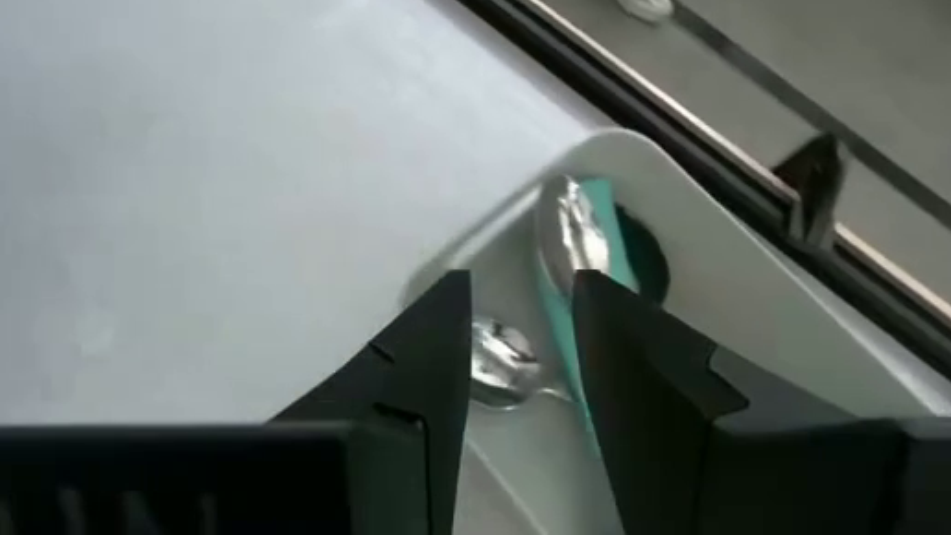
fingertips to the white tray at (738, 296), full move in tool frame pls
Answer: 10.6 cm right, then 8.1 cm down, then 14.5 cm forward.
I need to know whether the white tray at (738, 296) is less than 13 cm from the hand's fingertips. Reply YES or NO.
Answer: NO.
